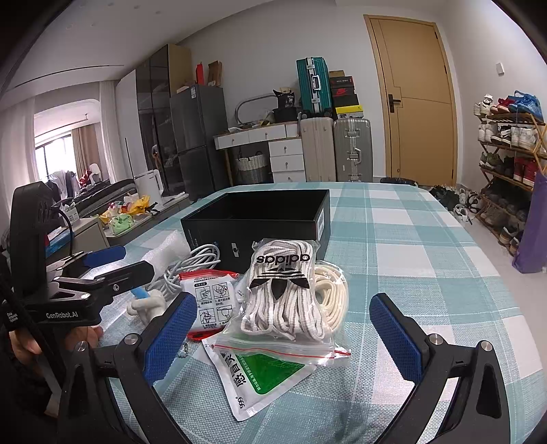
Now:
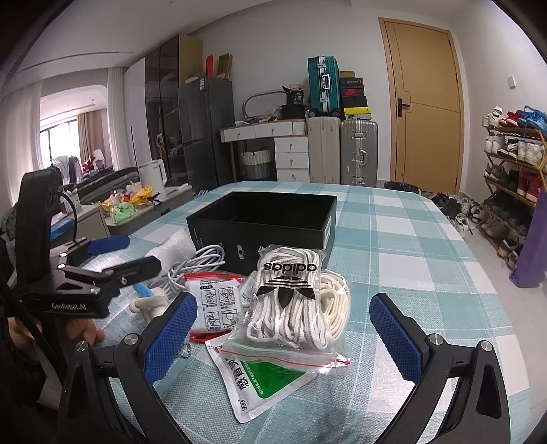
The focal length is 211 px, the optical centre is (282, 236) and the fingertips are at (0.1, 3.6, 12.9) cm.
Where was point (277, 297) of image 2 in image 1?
[270, 289]
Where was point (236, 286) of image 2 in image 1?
[230, 282]
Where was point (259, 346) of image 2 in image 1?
[254, 339]
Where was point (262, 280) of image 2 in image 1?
[255, 273]
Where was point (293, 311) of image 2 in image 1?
[287, 302]
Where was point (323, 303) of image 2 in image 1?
[320, 295]
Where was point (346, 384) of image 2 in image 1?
[348, 376]
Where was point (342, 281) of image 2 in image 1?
[338, 272]
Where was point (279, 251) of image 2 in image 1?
[271, 245]
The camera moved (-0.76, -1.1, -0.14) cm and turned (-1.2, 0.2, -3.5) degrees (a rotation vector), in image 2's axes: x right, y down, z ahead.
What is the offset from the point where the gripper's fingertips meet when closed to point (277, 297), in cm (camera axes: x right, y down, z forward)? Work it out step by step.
Same point in image 1: (270, 289)
Lens distortion: small
Without the rotation = (270, 289) rotated by (1.2, -0.2, 3.5) degrees = (266, 283)
Disparity in y = 283 − 297 = -14 px
Pixels from centre = 283 − 236 = 47 px
Depth = (focal length × move down − pixels from centre × move ahead) ÷ disparity = (211 × (-1.1) − 47 × (-0.14)) ÷ (-14) = (-232.1 − (-6.58)) ÷ (-14) = -225.52 ÷ (-14) = 16.1 cm
Right of the camera = (x − centre x) × depth ÷ focal length = (277 − 282) × 16.1 ÷ 211 = -0.4 cm
Down from the camera = (y − centre y) × depth ÷ focal length = (297 − 236) × 16.1 ÷ 211 = 4.7 cm
From the fingertips = (right, down, depth) − fingertips = (-0.4, 4.7, 16.1) − (0.1, 3.6, 12.9) = (-0.5, 1.1, 3.2) cm
Is that point where the fingertips would close? no
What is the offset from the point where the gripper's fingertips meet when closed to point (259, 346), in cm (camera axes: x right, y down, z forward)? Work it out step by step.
Same point in image 1: (254, 339)
Lens distortion: too large to triangulate
Depth by eye ≈ 13.1 cm
Right of the camera ≈ -1.6 cm
Down from the camera ≈ 7.6 cm
From the fingertips = (right, down, depth) − fingertips = (-1.6, 7.6, 13.1) − (0.1, 3.6, 12.9) = (-1.7, 4.0, 0.2) cm
Is that point where the fingertips would close? no
